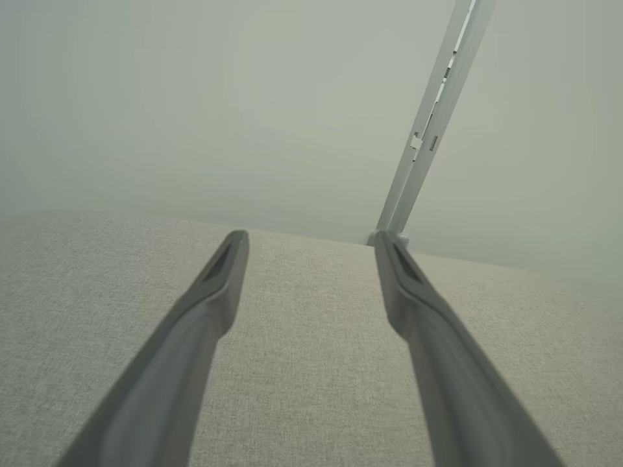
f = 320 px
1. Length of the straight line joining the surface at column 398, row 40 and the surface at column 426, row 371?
27 inches
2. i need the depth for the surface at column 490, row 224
33 inches
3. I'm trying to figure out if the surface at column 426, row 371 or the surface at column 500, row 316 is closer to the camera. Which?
the surface at column 426, row 371
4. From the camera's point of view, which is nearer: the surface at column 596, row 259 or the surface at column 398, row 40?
the surface at column 398, row 40
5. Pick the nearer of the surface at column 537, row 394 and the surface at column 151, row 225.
the surface at column 537, row 394
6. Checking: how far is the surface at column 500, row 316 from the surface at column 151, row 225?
18 inches
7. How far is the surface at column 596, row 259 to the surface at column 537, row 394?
33 inches
